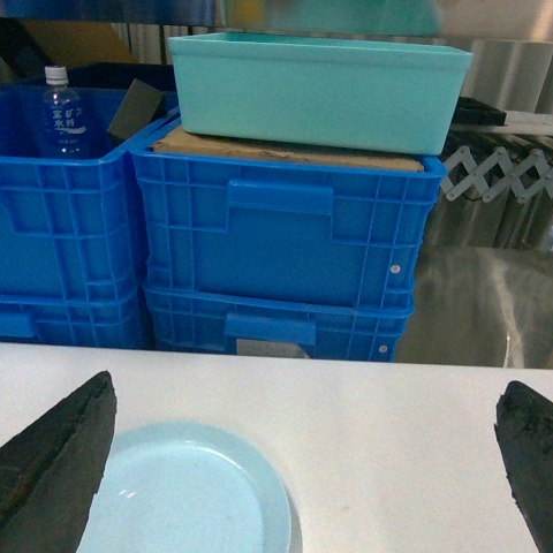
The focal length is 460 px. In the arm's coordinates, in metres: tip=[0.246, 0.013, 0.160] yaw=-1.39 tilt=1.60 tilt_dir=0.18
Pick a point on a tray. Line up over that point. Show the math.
Tray: at (190, 497)
Going straight down, the gripper lands: below the image
Error right in the image ≈ -0.060 m
Error up in the image ≈ 0.156 m
Image right, in the arm's axes = (cos(yaw), sin(yaw)) = (cos(-1.39), sin(-1.39)) = (0.180, -0.984)
Image up, in the arm's axes = (-sin(yaw), cos(yaw)) = (0.984, 0.180)
Move = error right * image right + error up * image up = -0.060 * (0.180, -0.984) + 0.156 * (0.984, 0.180) = (0.143, 0.087) m
Target = tip + move = (0.246, 0.013) + (0.143, 0.087) = (0.389, 0.100) m
Length of the move = sqrt(0.143^2 + 0.087^2) = 0.167 m
Already lined up (within 0.02 m)? 0.167 >= 0.02, so no
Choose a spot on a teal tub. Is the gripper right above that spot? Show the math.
Teal tub: at (317, 86)
Going straight down, the gripper lands: below the image
Error right in the image ≈ 0.040 m
Error up in the image ≈ 0.446 m
Image right, in the arm's axes = (cos(yaw), sin(yaw)) = (cos(-1.39), sin(-1.39)) = (0.180, -0.984)
Image up, in the arm's axes = (-sin(yaw), cos(yaw)) = (0.984, 0.180)
Move = error right * image right + error up * image up = 0.040 * (0.180, -0.984) + 0.446 * (0.984, 0.180) = (0.446, 0.041) m
Target = tip + move = (0.246, 0.013) + (0.446, 0.041) = (0.692, 0.054) m
Length of the move = sqrt(0.446^2 + 0.041^2) = 0.448 m
Lined up (within 0.02 m)? 0.448 >= 0.02, so no
